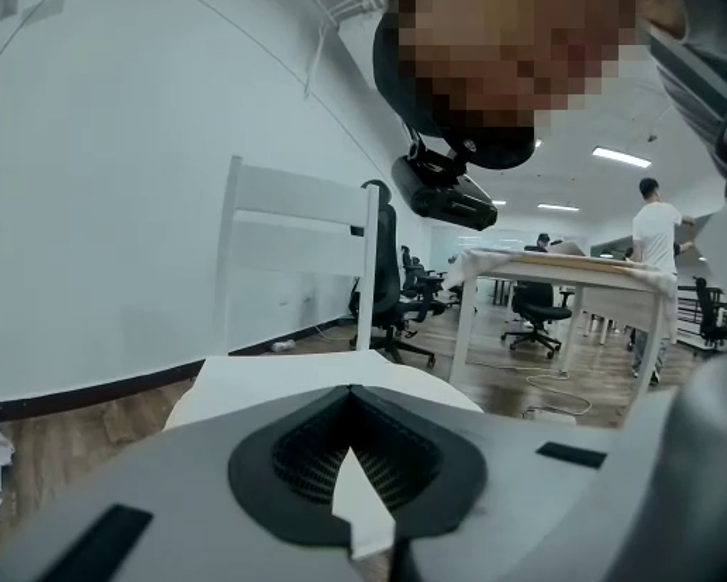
1. what depth is the spot at column 341, row 103 at
Answer in feet. No need to be exact. Return JSON.
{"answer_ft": 5}
2. Can you see whether the spot at column 529, row 231 or the spot at column 324, row 110 is farther from the camera? Return JSON.
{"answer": "spot at column 529, row 231"}
3. Kindly provide the distance between the spot at column 516, row 200 and the spot at column 341, row 103. Answer in feet. No need to be exact. Return JSON.
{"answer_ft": 17}
4. The spot at column 444, row 230 or the spot at column 365, row 271: which one is farther away from the camera? Return JSON.
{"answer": "spot at column 444, row 230"}
5. How far is it from the spot at column 444, row 230 over to the spot at column 529, row 231 (feet)? No need to be exact. Return JSON.
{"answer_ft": 7}
6. Tell me whether the spot at column 516, row 200 is closer to the camera than the spot at column 206, row 174. Return JSON.
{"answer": false}
